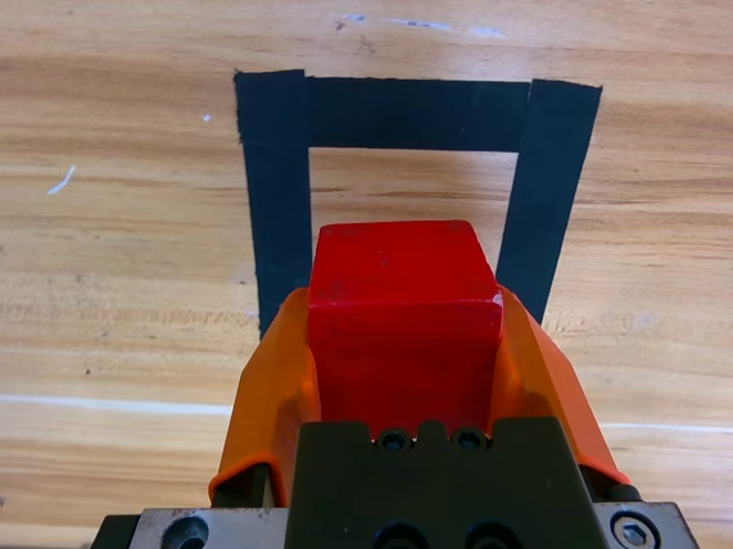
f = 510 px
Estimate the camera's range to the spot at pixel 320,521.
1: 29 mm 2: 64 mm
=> 2
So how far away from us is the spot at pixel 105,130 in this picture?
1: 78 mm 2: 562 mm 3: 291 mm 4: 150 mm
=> 4
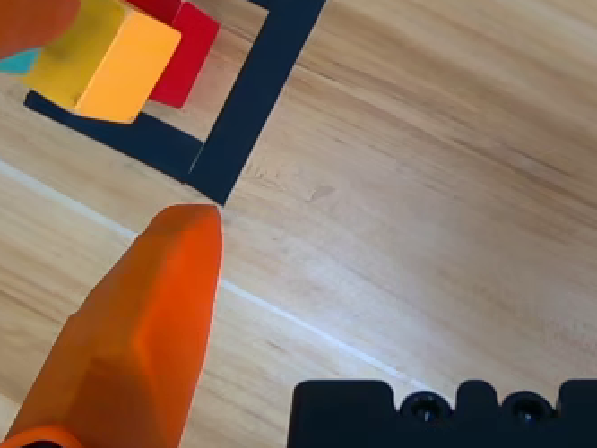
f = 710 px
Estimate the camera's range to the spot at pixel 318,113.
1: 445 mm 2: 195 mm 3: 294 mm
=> 3
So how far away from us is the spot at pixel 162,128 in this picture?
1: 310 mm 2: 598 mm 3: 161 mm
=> 1
